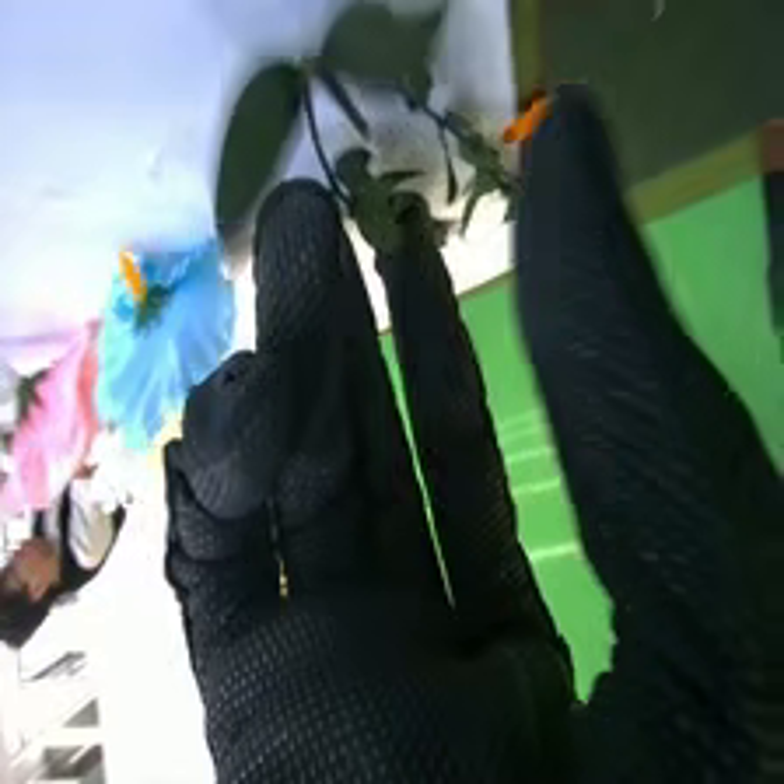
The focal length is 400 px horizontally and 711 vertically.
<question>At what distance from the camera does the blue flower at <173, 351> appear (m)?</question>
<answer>0.112 m</answer>
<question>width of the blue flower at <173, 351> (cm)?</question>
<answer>3.8 cm</answer>
